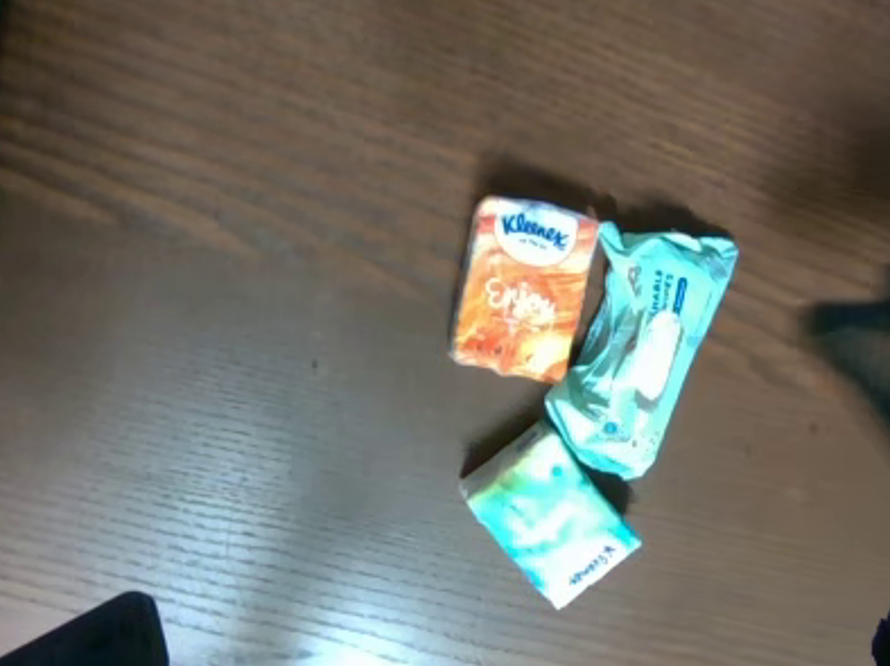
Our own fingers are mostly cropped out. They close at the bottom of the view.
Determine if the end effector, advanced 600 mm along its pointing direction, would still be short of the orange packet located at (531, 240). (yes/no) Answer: No.
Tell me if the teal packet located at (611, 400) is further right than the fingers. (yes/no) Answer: Yes.
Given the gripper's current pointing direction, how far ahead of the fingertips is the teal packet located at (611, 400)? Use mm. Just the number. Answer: 220
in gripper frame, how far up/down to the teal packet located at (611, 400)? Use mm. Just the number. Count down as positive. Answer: 81
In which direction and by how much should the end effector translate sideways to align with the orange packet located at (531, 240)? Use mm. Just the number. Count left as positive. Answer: -7
